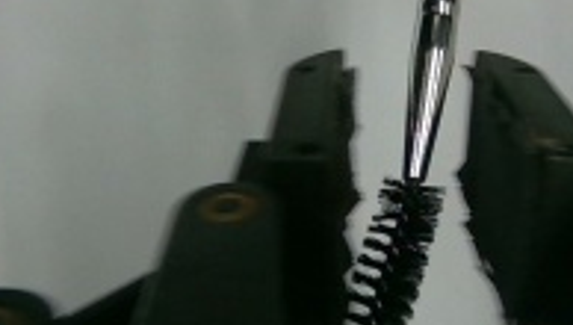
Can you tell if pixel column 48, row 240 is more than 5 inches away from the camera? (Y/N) Y.
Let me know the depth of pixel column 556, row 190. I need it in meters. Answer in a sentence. In this image, the depth of pixel column 556, row 190 is roughly 0.075 meters.
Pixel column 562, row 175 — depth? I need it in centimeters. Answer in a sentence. The depth of pixel column 562, row 175 is 7.5 centimeters.
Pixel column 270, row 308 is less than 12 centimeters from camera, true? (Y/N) Y.
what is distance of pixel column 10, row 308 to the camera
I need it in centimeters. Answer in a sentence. Looking through the camera, pixel column 10, row 308 is about 6.8 centimeters away.
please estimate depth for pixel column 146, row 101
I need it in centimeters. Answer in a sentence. Measured from the camera, pixel column 146, row 101 is 19.9 centimeters away.
